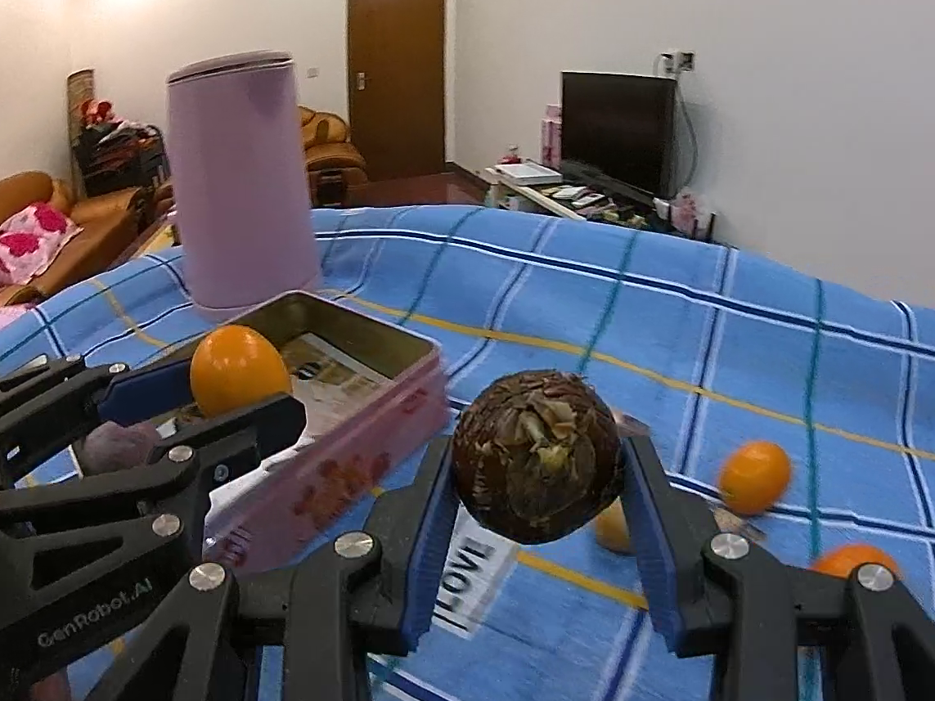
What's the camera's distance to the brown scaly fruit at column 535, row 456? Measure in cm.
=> 9.9 cm
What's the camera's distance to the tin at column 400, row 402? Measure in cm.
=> 24.1 cm
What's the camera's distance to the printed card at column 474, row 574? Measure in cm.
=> 19.3 cm
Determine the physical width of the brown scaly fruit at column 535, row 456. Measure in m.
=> 0.037 m
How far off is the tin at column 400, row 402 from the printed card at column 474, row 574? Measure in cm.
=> 9.2 cm
